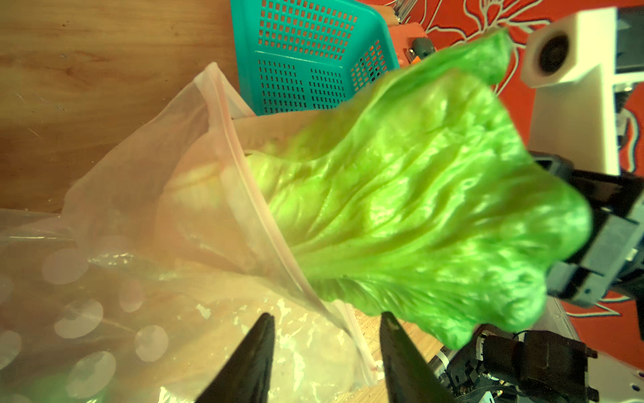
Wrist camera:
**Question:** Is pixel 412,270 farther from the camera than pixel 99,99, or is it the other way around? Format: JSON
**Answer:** {"result": "pixel 99,99"}

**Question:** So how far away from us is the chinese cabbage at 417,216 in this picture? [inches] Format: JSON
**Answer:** {"result_in": 3.3}

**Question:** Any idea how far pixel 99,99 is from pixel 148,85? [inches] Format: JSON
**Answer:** {"result_in": 2.2}

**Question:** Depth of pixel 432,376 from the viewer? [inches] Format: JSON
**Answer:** {"result_in": 2.4}

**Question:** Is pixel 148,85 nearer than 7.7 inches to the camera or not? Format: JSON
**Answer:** {"result": false}

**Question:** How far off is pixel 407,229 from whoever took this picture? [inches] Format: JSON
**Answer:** {"result_in": 3.4}

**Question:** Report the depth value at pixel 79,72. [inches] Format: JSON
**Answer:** {"result_in": 11.2}

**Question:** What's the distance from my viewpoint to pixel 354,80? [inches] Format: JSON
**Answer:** {"result_in": 18.4}

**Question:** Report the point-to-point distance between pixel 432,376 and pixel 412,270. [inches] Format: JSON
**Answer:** {"result_in": 1.3}

